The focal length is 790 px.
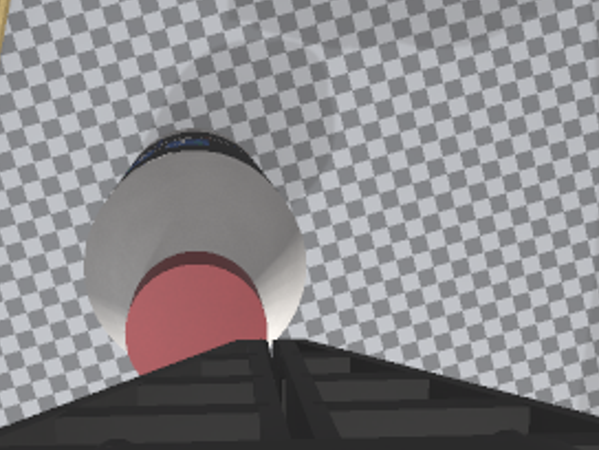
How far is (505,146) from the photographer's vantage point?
374 millimetres

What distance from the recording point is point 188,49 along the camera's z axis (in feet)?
1.14

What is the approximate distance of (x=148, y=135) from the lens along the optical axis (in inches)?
13.81

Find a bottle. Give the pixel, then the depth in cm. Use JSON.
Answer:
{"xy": [192, 283], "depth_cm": 16.4}

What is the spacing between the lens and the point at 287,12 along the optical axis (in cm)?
34.9

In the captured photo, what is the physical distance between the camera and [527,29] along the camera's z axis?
36.5 cm

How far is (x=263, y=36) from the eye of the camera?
350 millimetres

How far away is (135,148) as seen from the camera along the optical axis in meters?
0.35

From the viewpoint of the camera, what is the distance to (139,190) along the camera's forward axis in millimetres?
210
